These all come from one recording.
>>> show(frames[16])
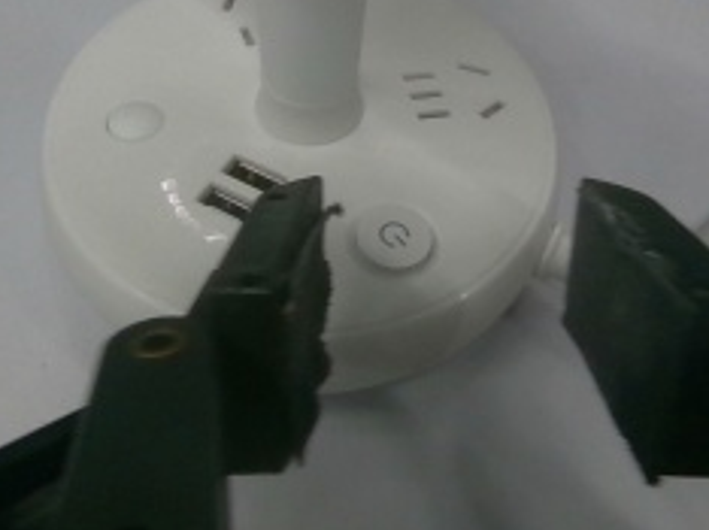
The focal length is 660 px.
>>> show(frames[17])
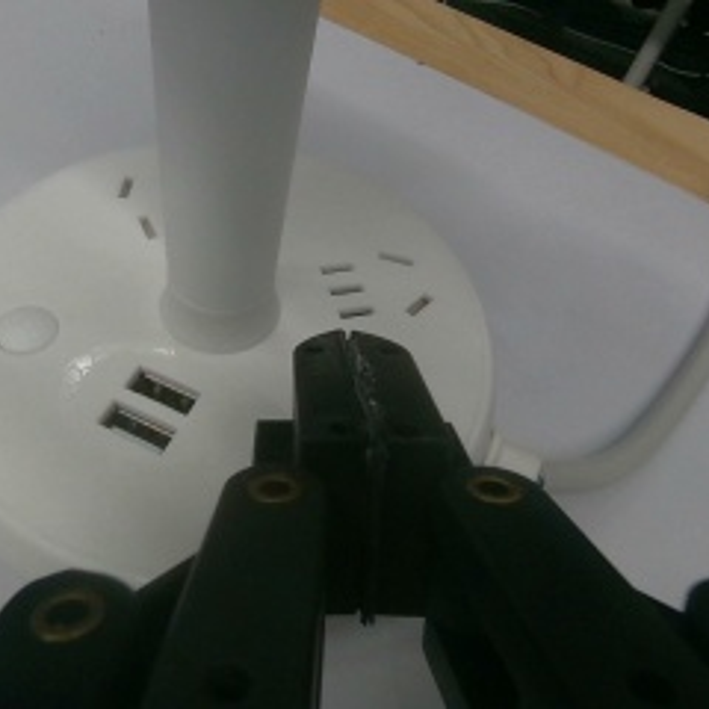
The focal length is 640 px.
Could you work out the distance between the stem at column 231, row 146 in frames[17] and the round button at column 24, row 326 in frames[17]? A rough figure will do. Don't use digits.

six centimetres

